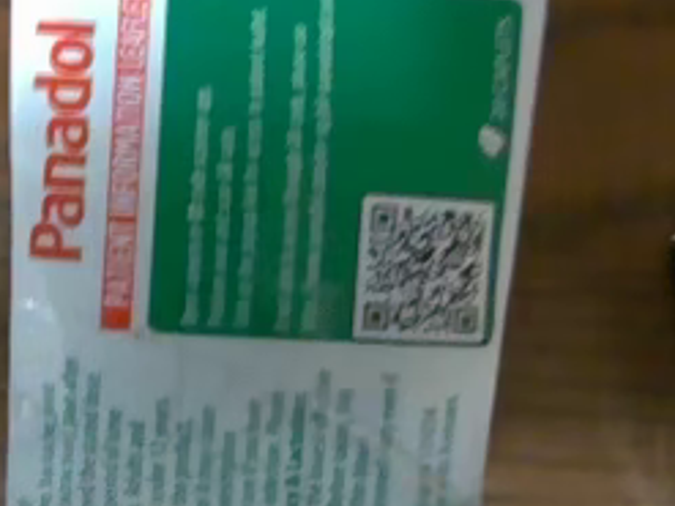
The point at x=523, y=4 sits 8.4 cm from the camera.
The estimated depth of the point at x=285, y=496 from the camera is 8.4 cm.
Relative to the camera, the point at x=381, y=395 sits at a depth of 8.5 cm.
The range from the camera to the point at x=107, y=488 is 8.0 cm.
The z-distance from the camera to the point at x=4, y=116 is 10.3 cm.
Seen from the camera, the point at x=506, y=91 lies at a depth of 8.4 cm.
